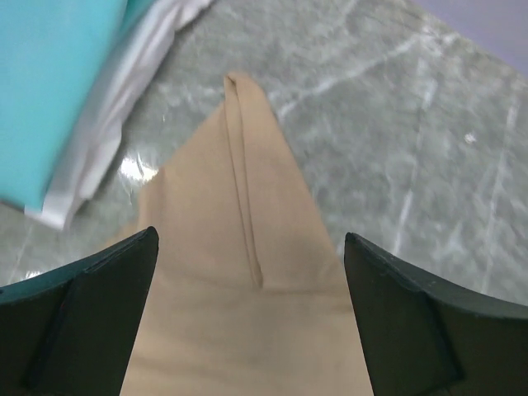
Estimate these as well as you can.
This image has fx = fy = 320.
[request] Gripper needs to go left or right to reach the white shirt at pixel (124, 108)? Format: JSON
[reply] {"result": "left"}
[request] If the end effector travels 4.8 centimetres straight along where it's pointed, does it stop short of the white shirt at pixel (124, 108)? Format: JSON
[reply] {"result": true}
